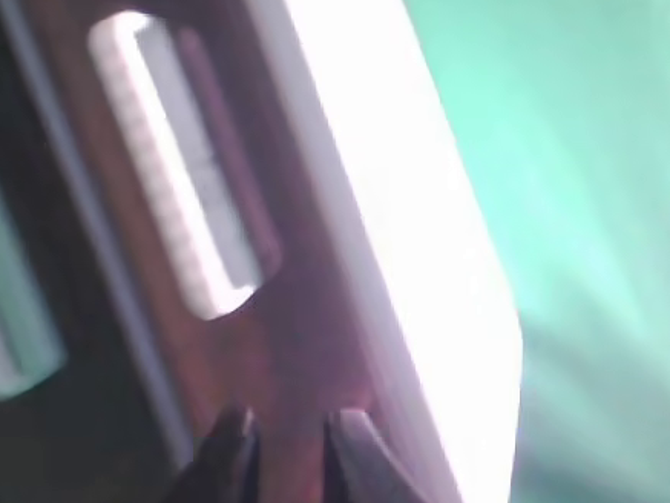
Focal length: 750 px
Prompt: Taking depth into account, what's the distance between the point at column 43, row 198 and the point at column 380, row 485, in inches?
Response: about 9.1in

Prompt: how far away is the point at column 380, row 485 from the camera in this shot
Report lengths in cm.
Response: about 9.1cm

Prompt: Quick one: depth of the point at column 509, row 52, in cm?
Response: about 44.4cm

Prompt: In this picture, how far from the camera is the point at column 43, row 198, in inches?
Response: about 11.2in

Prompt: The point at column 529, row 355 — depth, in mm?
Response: about 476mm

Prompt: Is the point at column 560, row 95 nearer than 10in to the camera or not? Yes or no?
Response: no

